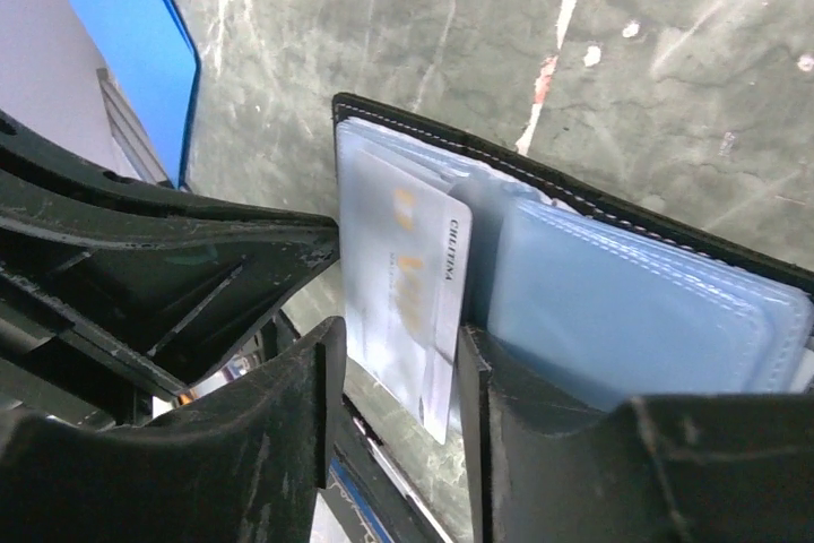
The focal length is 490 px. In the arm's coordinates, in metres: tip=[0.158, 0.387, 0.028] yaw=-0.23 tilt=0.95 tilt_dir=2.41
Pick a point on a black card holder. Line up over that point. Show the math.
Black card holder: pixel (689, 468)
Spot straight below the gripper: (419, 323)
Offset right in the image: about 0.094 m
Offset up in the image: about 0.057 m (as if seen from straight overhead; perspective puts the point's pixel below the landing spot)
Image right, in the arm's axes = (cos(yaw), sin(yaw)) = (cos(-0.23), sin(-0.23)) = (0.974, -0.228)
Image up, in the arm's axes = (-sin(yaw), cos(yaw)) = (0.228, 0.974)
Move = offset right * image right + offset up * image up = 0.094 * (0.974, -0.228) + 0.057 * (0.228, 0.974) = (0.105, 0.034) m
Target = tip + move = (0.158, 0.387) + (0.105, 0.034) = (0.263, 0.421) m
Length of the move = sqrt(0.105^2 + 0.034^2) = 0.110 m
Lined up already (within 0.02 m)? 0.110 >= 0.02, so no
